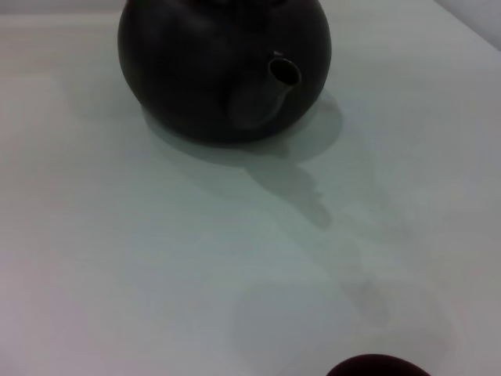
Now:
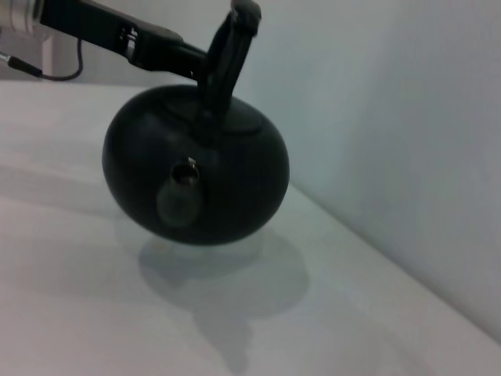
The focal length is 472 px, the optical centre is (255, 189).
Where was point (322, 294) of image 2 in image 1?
out of view
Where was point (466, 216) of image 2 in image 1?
out of view
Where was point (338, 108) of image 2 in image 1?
out of view
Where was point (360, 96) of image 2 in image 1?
out of view
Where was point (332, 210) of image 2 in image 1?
out of view
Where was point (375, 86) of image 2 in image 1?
out of view
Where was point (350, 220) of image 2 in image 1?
out of view
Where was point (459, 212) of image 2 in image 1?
out of view
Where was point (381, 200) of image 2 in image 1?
out of view
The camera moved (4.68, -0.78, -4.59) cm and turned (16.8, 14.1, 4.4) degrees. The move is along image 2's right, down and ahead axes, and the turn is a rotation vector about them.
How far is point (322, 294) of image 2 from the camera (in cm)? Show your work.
In image 1: out of view, so can't triangulate
Estimated depth ≈ 38.7 cm
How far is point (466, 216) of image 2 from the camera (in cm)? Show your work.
In image 1: out of view, so can't triangulate
Estimated depth ≈ 38.4 cm
